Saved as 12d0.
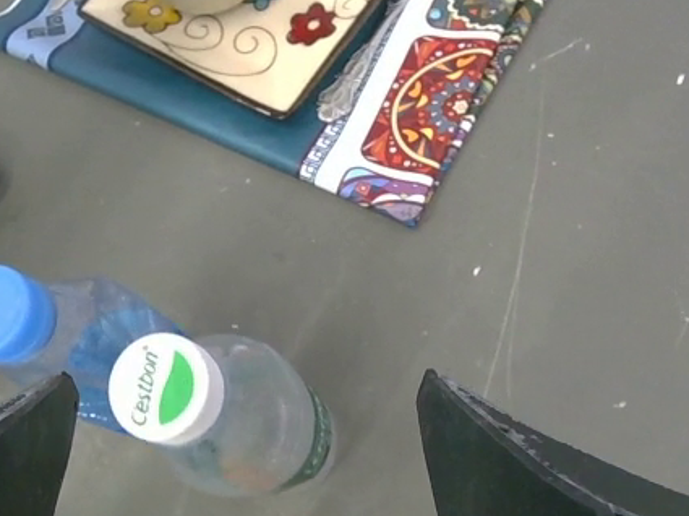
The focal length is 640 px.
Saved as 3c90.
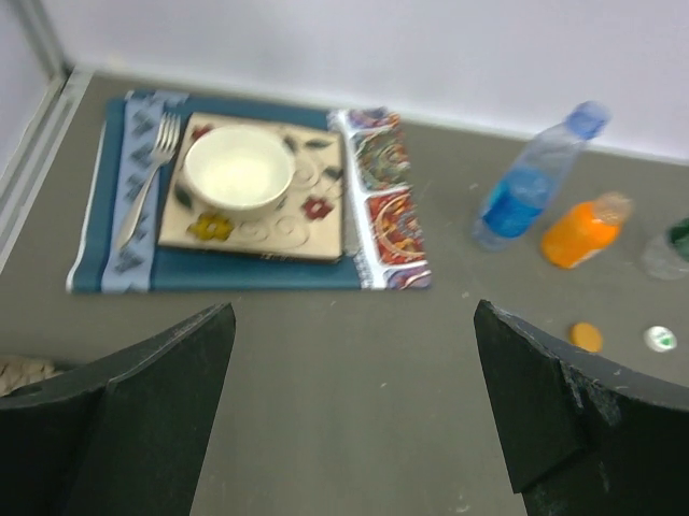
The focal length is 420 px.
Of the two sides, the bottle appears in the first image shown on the left.
